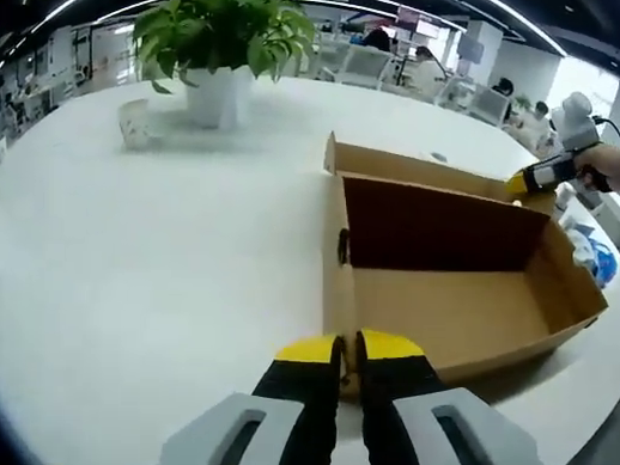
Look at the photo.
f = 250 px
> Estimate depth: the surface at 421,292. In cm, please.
23.1 centimetres
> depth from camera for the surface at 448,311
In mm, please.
213 millimetres
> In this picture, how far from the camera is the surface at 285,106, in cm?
58.1 centimetres
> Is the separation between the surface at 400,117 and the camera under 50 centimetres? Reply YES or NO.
NO
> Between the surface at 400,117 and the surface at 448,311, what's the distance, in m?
0.605 metres
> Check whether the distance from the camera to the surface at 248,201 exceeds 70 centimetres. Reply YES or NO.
NO
